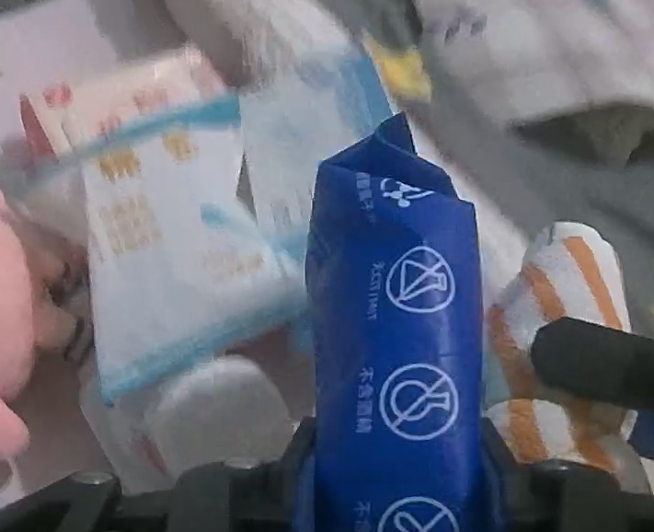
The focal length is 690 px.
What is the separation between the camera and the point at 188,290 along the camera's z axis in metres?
0.235

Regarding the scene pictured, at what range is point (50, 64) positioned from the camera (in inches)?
17.10

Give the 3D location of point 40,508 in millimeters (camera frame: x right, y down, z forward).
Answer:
(-41, 34, 87)

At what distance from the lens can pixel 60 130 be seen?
1.057 ft

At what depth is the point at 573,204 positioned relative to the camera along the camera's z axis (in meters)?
0.353

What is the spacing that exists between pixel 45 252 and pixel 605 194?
0.318 meters

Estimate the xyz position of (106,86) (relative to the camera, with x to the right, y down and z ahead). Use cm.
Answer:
(-12.0, -9.5, 34.8)

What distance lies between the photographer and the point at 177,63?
14.48 inches

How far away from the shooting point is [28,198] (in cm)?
25.6

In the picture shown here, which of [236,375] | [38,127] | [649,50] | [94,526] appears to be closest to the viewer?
[94,526]

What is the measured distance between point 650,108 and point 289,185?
1.016ft

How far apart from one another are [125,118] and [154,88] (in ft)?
0.093

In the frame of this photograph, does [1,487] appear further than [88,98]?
No

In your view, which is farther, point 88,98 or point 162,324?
point 88,98

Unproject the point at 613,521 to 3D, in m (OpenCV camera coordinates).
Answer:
(0.037, 0.034, 0.080)

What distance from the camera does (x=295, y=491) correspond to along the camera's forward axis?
10.5 cm

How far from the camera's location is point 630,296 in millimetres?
330

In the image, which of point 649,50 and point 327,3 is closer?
point 327,3

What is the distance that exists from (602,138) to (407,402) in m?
0.391

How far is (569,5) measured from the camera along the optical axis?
18.12 inches

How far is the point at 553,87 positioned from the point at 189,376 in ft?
1.007

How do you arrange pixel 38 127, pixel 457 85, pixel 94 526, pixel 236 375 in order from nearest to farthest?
pixel 94 526 → pixel 236 375 → pixel 38 127 → pixel 457 85

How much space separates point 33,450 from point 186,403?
0.098 meters
